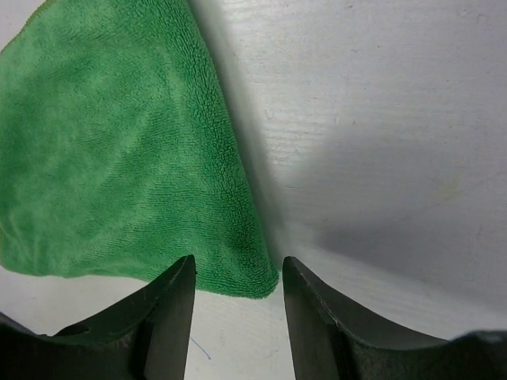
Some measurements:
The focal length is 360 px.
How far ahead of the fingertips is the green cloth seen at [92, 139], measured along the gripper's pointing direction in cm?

7.3 cm.

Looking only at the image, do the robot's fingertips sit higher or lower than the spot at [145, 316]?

In the image, the robot's fingertips appear higher than the spot at [145, 316].

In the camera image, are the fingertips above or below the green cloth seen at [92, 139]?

The fingertips appear below the green cloth seen at [92, 139] in the camera image.

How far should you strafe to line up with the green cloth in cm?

Just about 7.9 cm left.

